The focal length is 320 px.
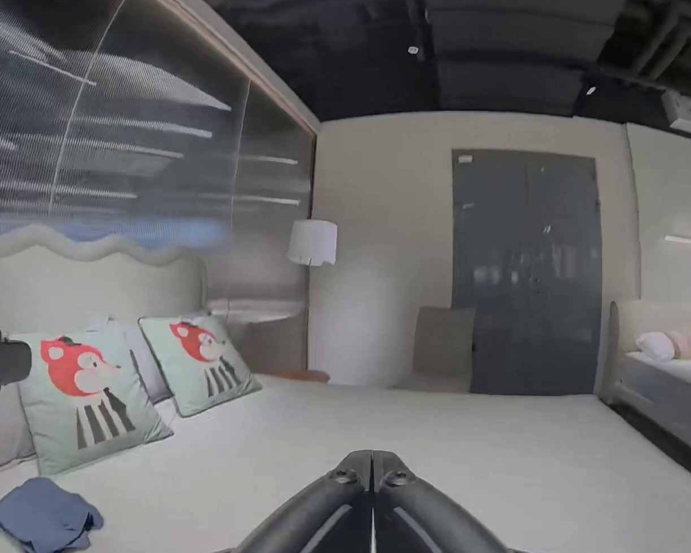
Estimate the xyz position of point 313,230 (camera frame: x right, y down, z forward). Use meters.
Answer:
(-0.234, -0.339, 2.332)

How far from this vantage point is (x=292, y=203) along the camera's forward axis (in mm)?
2865

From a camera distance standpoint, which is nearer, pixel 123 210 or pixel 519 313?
pixel 123 210

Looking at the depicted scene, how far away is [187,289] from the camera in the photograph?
5.147 ft

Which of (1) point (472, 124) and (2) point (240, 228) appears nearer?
(2) point (240, 228)

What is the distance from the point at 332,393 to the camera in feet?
4.134

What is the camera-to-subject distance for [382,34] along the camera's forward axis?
284.9cm

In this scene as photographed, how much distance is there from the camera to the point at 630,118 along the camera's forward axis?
2.214 meters

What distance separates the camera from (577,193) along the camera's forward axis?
7.929ft

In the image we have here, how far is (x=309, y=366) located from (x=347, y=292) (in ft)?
2.668

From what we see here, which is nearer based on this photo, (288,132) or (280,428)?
(280,428)

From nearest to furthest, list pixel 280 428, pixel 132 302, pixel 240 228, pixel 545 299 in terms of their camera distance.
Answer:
pixel 280 428 → pixel 132 302 → pixel 240 228 → pixel 545 299

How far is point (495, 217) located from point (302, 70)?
9.261ft

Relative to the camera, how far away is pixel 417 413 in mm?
1013

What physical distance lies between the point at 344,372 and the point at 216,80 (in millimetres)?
2637

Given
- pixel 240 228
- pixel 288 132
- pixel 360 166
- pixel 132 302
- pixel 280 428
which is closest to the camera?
pixel 280 428

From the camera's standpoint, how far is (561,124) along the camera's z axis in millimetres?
2483

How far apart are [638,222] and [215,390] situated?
3.564 metres

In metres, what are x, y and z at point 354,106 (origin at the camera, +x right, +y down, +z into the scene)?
(0.062, -1.828, 3.159)

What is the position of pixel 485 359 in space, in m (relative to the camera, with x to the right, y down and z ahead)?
(1.247, 0.726, 2.603)

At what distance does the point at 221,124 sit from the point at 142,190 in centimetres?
80.9

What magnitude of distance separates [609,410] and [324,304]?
2.514m

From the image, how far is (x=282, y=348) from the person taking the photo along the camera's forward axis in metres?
2.663
